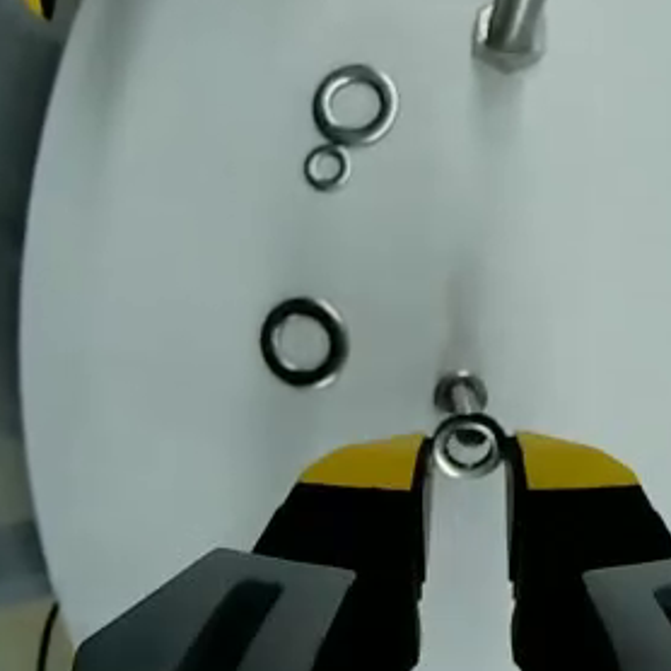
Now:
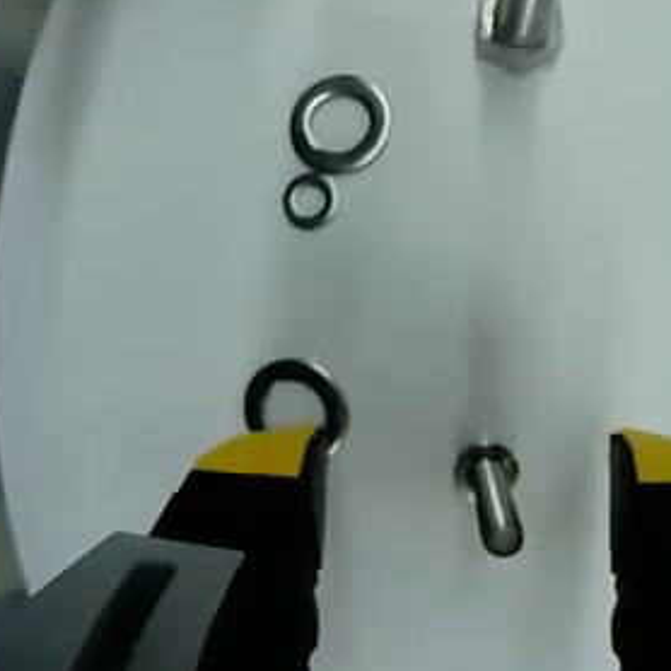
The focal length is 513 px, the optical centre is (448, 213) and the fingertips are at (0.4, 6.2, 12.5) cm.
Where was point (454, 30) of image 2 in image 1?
[455, 31]
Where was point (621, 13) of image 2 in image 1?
[597, 23]
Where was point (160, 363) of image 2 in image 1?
[186, 300]
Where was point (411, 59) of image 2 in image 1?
[417, 53]
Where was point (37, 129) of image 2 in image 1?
[77, 91]
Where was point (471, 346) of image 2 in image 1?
[454, 293]
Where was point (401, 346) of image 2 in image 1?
[397, 289]
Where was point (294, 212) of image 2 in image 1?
[312, 176]
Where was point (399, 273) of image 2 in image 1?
[398, 231]
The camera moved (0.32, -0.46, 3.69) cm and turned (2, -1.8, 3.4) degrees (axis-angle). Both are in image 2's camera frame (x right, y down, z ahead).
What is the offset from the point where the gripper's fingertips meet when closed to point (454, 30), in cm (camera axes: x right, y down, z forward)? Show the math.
Match in image 1: (455, 31)
Lens distortion: small
Corrected for the turn = (455, 31) rotated by (-2, 1.8, -3.4) degrees = (461, 50)
Disparity in y = 50 − 30 = 20 px
Pixels from centre = 50 − 213 = -163 px
Depth = (focal length × move down − pixels from centre × move ahead) / disparity = (513 × (-0.46) − (-163) × 3.69) / 20 = (-235.98 − (-601.47)) / 20 = 365.49 / 20 = 18.3 cm
Right of the camera ≈ 0.3 cm
Down from the camera ≈ -6.8 cm
From the fingertips = (right, down, depth) − fingertips = (0.3, -6.8, 18.3) − (0.4, 6.2, 12.5) = (-0.1, -13.0, 5.8) cm
Between the fingers? no
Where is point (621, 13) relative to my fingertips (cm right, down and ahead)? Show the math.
Match in image 1: (597, 23)
Lens distortion: too large to triangulate
Depth ≈ 18.3 cm
Right of the camera ≈ 6.8 cm
Down from the camera ≈ -7.9 cm
From the fingertips = (right, down, depth) − fingertips = (6.8, -7.9, 18.3) − (0.4, 6.2, 12.5) = (6.4, -14.1, 5.8) cm
Between the fingers? no
